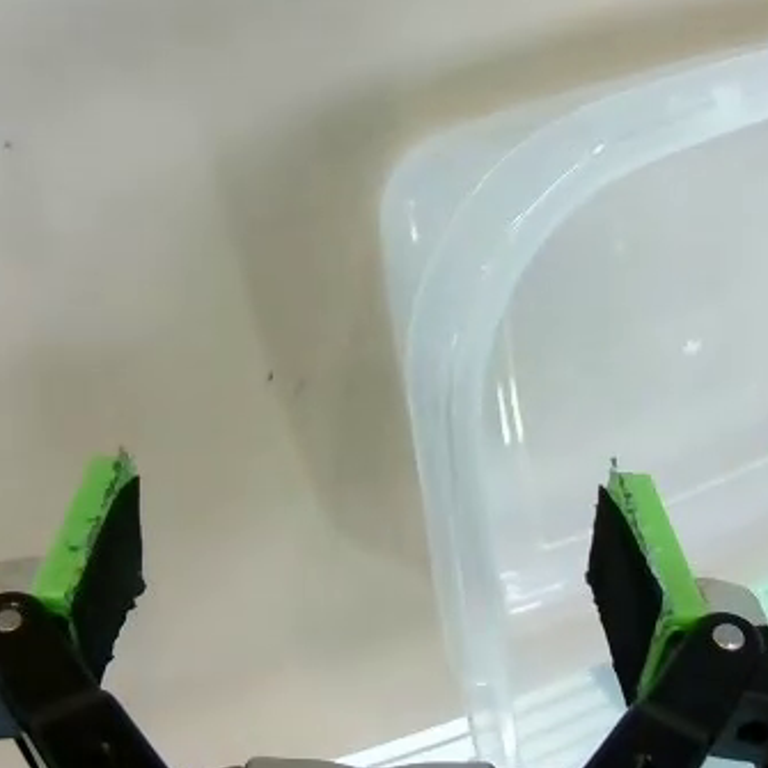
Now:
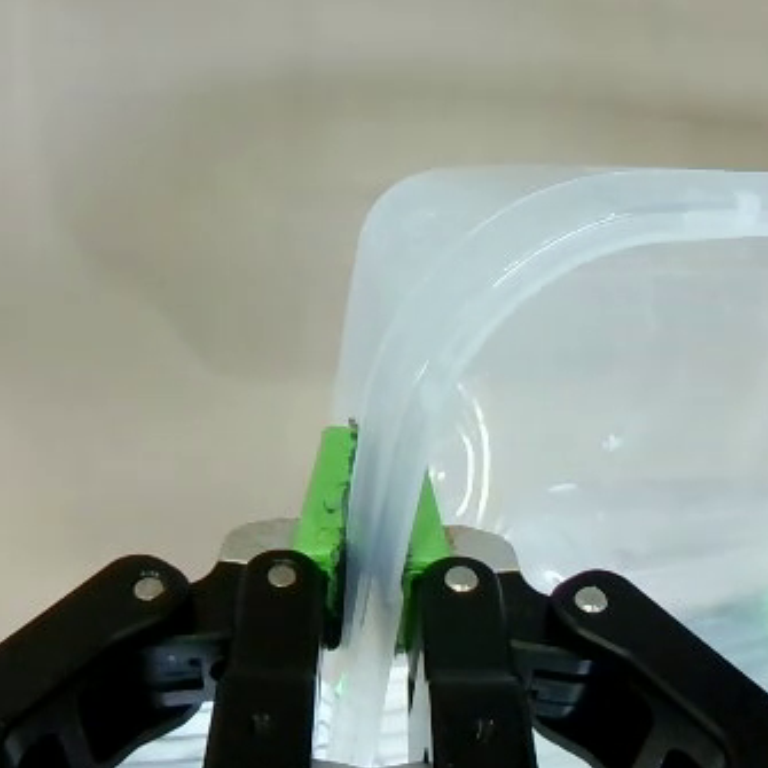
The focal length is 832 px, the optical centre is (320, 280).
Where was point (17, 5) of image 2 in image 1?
out of view
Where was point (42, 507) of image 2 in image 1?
out of view
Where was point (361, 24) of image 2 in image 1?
out of view
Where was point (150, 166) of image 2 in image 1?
out of view
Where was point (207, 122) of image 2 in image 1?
out of view
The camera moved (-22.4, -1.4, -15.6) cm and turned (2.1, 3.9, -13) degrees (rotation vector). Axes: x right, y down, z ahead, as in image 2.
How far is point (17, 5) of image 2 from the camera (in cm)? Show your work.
In image 1: out of view, so can't triangulate
Depth by eye ~ 25.6 cm
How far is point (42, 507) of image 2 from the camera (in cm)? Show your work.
In image 1: out of view, so can't triangulate
Depth by eye ~ 31.6 cm
